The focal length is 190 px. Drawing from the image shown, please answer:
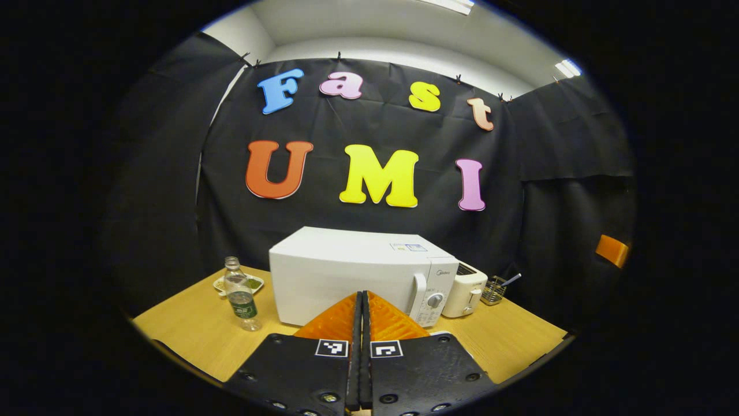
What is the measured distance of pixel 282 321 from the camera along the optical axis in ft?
1.041

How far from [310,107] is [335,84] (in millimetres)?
203

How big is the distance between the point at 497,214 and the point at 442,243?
14.09 inches

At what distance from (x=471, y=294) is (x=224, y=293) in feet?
2.238

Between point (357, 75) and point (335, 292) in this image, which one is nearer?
point (335, 292)

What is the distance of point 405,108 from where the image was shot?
2.450 feet

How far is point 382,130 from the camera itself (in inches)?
29.29

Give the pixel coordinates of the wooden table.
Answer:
(190, 329)

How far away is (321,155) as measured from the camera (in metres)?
0.705

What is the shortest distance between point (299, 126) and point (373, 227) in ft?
1.916

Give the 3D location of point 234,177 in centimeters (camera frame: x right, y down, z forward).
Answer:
(-55.6, -15.7, 62.2)

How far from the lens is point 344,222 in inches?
28.71

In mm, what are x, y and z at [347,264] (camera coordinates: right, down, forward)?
(-32, 104, 303)

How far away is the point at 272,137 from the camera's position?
0.658 meters

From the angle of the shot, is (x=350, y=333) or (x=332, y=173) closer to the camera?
(x=350, y=333)

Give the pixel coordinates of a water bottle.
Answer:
[239,294]

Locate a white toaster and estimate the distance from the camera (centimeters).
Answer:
(463, 289), 38.5 centimeters

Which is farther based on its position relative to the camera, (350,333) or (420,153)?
(420,153)

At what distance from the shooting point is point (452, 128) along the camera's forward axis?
0.774 meters

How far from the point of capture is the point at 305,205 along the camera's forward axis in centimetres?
69.8

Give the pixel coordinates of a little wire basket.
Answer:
(494, 291)
